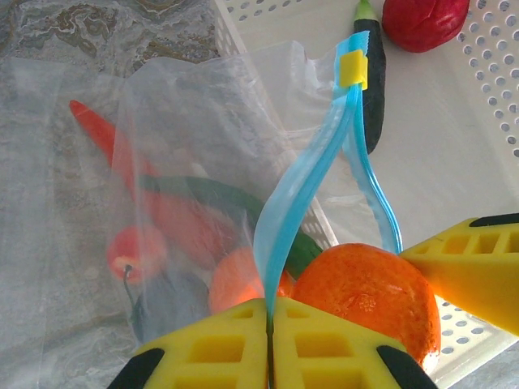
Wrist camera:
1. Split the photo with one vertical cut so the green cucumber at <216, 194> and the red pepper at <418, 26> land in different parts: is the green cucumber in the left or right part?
left
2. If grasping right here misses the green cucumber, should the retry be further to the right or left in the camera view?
left
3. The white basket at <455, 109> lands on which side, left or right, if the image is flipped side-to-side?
left
